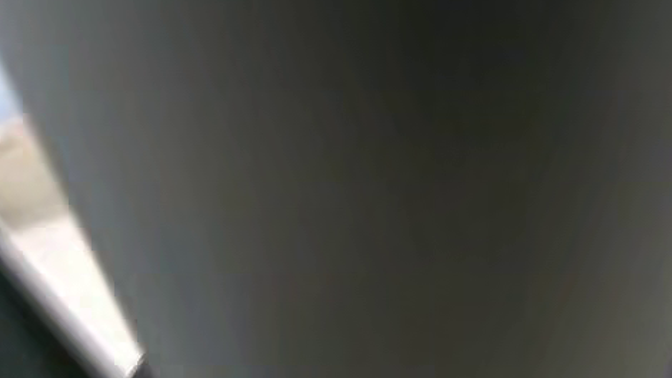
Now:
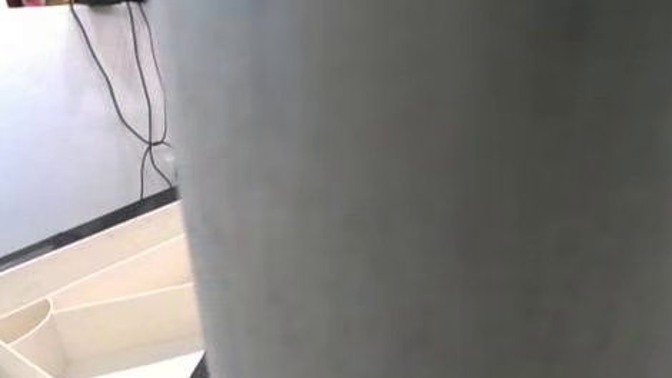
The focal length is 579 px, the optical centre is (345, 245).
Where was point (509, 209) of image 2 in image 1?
out of view
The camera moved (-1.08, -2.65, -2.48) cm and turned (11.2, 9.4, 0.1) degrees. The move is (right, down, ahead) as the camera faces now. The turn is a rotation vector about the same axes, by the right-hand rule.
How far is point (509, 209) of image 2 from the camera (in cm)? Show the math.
In image 1: out of view, so can't triangulate
Estimated depth ≈ 4.4 cm
